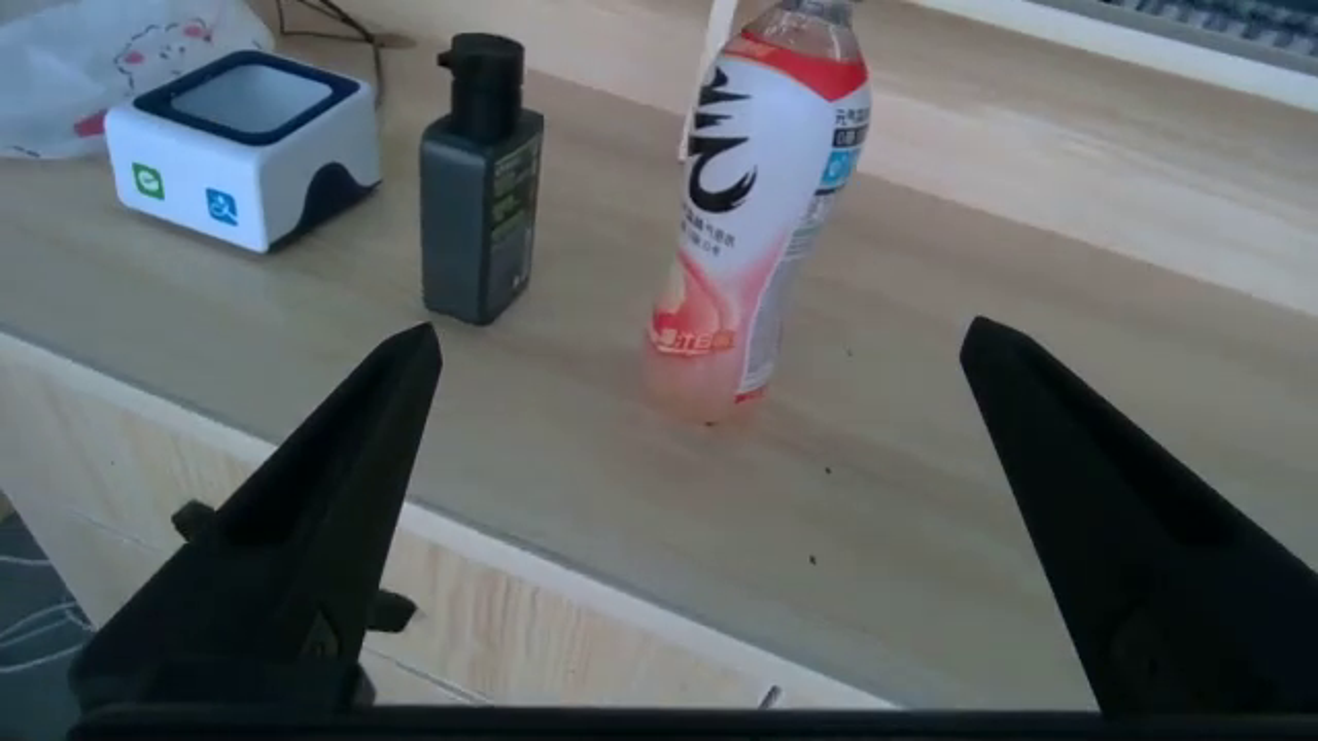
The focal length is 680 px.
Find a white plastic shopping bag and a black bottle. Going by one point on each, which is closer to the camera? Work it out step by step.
White plastic shopping bag: at (89, 50), depth ≈ 41.2 cm
Black bottle: at (482, 143), depth ≈ 30.6 cm
Compare the depths: 30.6 < 41.2
Closer to the camera: black bottle
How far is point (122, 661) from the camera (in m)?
0.061
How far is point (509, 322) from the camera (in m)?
0.381
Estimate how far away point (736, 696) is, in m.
0.294
